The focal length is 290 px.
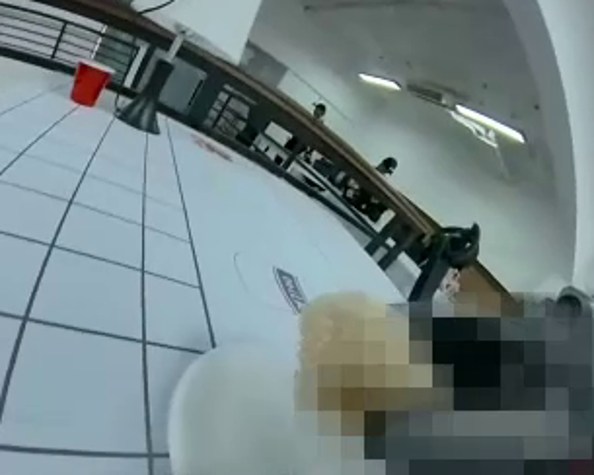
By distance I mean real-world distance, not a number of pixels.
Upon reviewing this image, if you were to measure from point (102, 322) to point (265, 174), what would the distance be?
2.589ft

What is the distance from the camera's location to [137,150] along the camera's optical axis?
1.318 feet

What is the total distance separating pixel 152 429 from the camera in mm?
103

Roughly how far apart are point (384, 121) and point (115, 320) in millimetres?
5775

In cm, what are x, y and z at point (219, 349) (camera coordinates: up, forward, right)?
(-6.9, 17.1, -4.8)

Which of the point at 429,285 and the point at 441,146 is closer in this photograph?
the point at 429,285

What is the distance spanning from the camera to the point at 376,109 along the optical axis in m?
5.31

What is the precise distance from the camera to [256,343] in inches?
8.29

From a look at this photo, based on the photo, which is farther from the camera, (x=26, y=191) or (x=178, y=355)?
(x=26, y=191)

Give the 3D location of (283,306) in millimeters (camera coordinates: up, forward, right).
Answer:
(-68, 293, -13)

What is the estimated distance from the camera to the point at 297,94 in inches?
214.21

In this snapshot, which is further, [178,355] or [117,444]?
[178,355]

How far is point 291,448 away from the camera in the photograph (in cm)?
14.5

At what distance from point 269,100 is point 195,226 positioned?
2.595ft

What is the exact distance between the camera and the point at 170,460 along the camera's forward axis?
0.10 meters

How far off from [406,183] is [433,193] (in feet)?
1.57

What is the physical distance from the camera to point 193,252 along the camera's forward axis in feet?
0.87
